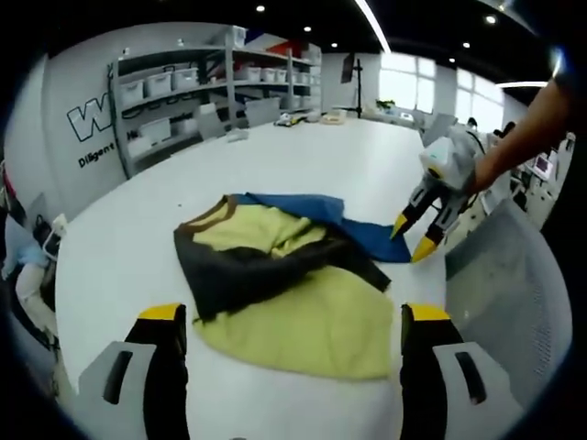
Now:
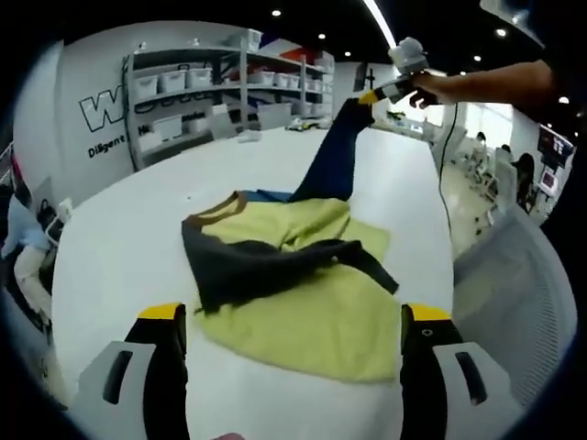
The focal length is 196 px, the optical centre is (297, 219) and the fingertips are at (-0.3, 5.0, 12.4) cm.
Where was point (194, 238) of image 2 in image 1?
[187, 247]
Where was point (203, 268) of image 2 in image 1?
[197, 276]
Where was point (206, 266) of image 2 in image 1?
[200, 274]
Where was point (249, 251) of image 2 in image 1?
[241, 258]
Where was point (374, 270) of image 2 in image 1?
[364, 270]
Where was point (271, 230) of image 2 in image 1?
[261, 235]
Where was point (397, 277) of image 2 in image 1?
[388, 276]
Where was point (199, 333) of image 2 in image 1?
[198, 341]
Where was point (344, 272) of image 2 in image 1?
[334, 274]
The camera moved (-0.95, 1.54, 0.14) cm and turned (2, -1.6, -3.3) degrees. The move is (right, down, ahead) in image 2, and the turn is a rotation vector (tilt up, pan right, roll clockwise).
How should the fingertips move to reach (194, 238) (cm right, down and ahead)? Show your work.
In image 1: (187, 247)
Lens distortion: too large to triangulate
Estimated depth ≈ 29.4 cm
Right of the camera ≈ -17.2 cm
Down from the camera ≈ 3.2 cm
Offset = (right, down, depth) - fingertips = (-17.2, 3.2, 29.4) - (-0.3, 5.0, 12.4) = (-16.9, -1.8, 17.0) cm
Would the fingertips close on that exact spot? no
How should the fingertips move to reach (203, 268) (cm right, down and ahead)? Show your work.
In image 1: (197, 276)
Lens distortion: too large to triangulate
Estimated depth ≈ 23.1 cm
Right of the camera ≈ -12.5 cm
Down from the camera ≈ 6.4 cm
Offset = (right, down, depth) - fingertips = (-12.5, 6.4, 23.1) - (-0.3, 5.0, 12.4) = (-12.2, 1.4, 10.7) cm
Would the fingertips close on that exact spot? no
